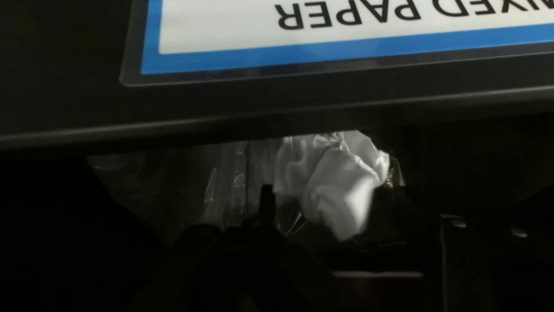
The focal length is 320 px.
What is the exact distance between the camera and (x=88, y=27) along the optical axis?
0.478 ft

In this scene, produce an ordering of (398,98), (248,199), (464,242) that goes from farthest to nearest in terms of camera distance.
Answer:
(248,199) → (398,98) → (464,242)

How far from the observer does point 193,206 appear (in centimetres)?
32.6

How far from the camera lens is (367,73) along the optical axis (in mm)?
137

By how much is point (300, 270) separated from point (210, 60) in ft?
0.315

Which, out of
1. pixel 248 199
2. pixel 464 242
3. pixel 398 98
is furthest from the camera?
pixel 248 199

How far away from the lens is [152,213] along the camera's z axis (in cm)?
26.3

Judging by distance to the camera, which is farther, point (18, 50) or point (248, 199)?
point (248, 199)

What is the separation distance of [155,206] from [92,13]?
15.1 centimetres

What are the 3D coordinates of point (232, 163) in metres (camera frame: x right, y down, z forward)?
(-0.069, 0.008, 0.481)

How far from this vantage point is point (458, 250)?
98mm

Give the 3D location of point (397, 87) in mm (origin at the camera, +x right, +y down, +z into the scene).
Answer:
(51, -30, 134)

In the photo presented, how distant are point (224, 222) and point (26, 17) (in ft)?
1.120

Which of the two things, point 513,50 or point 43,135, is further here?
point 513,50

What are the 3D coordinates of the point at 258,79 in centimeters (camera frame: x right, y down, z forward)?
(-0.8, -3.3, 13.4)

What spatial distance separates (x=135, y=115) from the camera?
0.126 m

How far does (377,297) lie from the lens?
0.289 feet

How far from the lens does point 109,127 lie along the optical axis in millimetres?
124

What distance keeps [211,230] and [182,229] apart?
0.219m

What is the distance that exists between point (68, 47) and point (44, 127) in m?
0.041

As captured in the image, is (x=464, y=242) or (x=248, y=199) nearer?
(x=464, y=242)

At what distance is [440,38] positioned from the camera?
5.78 inches

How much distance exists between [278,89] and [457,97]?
0.075 meters
